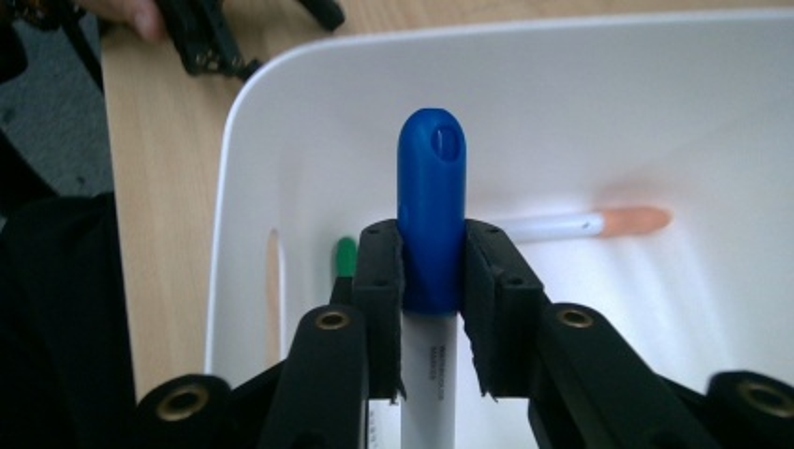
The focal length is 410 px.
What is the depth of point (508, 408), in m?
0.228
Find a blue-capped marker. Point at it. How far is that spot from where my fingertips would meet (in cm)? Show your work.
Where the fingertips would meet: at (428, 248), depth: about 11.2 cm
Blue-capped marker: at (431, 150), depth: about 9.1 cm
Forward = object depth - fingertip depth = 9.1 - 11.2 = -2.1 cm
Right of the fingertips: about -0.1 cm
Down from the fingertips: about -2.3 cm
Straight-line distance = sqrt(forward^2 + right^2 + down^2) = sqrt((-2.1)^2 + (-0.1)^2 + (-2.3)^2) = 3.1 cm
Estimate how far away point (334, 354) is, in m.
0.060
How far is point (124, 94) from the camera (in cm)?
30.1
